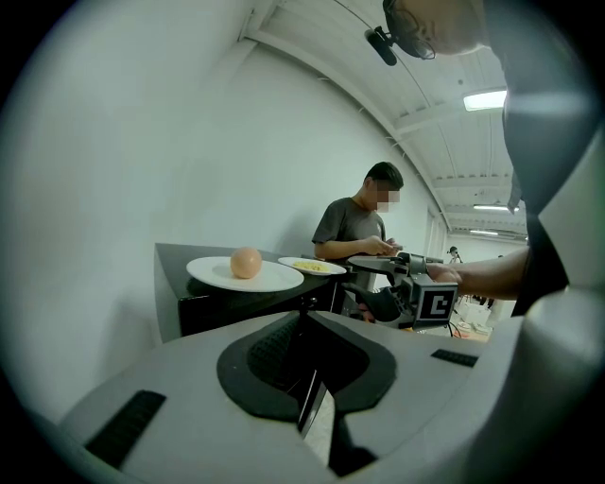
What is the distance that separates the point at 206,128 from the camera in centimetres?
64.4

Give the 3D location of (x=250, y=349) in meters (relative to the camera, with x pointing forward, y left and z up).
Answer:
(0.061, 0.028, -0.056)

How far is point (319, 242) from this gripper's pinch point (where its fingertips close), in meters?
0.723

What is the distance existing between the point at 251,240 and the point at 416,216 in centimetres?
272.2

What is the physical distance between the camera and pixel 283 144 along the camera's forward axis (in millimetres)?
921

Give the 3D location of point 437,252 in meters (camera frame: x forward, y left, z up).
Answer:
(2.804, -3.316, -0.287)

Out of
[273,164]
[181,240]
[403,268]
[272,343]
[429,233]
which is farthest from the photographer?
[429,233]

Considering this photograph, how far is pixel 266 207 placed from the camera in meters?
0.923

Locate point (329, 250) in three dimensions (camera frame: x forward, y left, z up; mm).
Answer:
(802, -142, -49)

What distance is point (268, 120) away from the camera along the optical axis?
0.838m

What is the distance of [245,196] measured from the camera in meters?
0.846

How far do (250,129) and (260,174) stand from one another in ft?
1.114

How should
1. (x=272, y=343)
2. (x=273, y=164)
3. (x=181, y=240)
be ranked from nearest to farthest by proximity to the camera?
(x=272, y=343) → (x=181, y=240) → (x=273, y=164)

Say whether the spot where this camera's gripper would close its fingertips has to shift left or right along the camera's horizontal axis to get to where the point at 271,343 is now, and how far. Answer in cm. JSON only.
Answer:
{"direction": "left", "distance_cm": 2.8}

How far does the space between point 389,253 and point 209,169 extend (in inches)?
46.71

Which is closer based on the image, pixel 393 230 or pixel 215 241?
pixel 215 241

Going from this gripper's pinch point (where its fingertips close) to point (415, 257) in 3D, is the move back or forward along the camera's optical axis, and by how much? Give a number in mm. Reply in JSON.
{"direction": "forward", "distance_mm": 95}

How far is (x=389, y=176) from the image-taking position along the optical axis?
0.740 metres

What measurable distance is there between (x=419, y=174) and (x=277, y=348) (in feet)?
10.706

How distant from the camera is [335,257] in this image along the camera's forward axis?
2.647 feet

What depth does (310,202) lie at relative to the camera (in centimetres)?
108.7

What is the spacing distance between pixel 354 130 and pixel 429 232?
2907 millimetres

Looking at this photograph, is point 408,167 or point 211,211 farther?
point 408,167

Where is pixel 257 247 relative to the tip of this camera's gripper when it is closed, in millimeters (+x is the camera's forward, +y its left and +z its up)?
(812, 320, 15)

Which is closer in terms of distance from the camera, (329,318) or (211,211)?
(329,318)

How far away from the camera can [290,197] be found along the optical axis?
100.0cm

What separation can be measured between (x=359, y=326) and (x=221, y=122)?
1.170m
